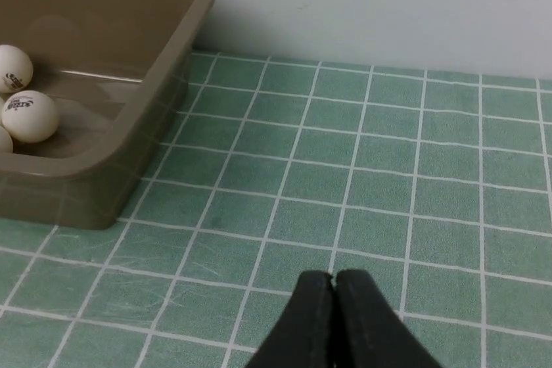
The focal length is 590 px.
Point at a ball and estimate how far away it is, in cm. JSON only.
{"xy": [5, 62], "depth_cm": 48.9}
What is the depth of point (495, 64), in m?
0.528
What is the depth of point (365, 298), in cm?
10.1
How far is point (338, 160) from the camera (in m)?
0.457
